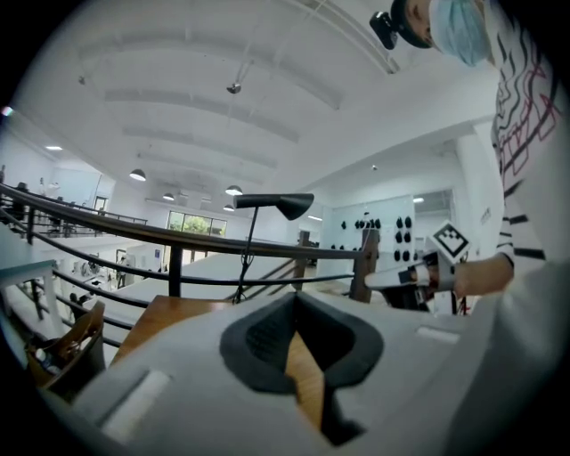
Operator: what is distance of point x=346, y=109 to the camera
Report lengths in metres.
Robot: about 2.04 m
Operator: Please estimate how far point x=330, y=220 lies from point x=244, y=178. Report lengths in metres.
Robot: about 3.89 m
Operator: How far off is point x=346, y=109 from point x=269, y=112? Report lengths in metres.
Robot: about 1.77 m
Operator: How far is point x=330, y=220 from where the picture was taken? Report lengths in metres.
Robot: about 5.01 m
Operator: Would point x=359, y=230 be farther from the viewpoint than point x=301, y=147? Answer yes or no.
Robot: yes
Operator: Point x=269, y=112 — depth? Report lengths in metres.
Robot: about 2.65 m
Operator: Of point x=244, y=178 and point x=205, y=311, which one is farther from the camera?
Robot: point x=244, y=178
